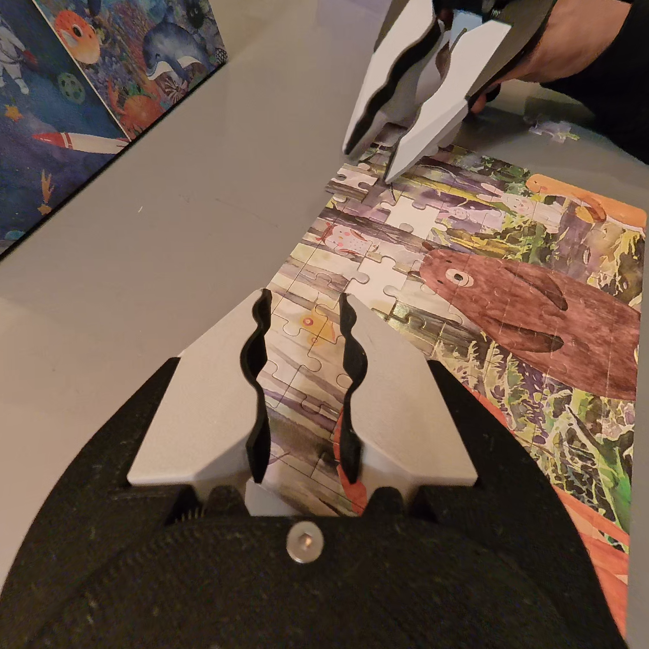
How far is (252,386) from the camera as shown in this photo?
83 mm

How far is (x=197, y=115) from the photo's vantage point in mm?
272

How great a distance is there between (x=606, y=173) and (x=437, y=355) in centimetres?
23.8

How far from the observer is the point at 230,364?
9.0 centimetres

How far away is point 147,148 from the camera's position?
24.8 centimetres

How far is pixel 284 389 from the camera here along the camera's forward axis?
168mm

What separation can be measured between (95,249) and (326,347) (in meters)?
0.165

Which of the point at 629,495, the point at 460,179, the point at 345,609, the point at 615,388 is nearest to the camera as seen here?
the point at 345,609

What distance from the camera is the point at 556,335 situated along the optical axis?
19.7cm

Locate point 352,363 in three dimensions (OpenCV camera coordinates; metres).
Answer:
(0.010, 0.014, 0.109)

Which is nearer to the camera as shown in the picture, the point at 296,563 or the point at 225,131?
the point at 296,563

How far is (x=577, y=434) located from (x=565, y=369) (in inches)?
1.44

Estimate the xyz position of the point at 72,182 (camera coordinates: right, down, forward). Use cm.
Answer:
(-17.8, -10.0, 21.5)

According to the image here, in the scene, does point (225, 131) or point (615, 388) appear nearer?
point (615, 388)

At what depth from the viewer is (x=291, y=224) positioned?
0.223 m

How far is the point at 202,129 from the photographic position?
264mm

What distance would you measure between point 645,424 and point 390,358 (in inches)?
6.97

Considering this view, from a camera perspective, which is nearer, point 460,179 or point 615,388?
point 615,388

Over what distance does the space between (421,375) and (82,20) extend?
0.306 meters

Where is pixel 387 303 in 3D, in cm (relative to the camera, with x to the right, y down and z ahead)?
(3.9, -1.3, 19.8)

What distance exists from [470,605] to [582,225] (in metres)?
0.284

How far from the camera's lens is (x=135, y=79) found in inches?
9.41

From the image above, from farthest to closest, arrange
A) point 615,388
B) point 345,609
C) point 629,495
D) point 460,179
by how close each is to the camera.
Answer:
point 460,179
point 615,388
point 629,495
point 345,609
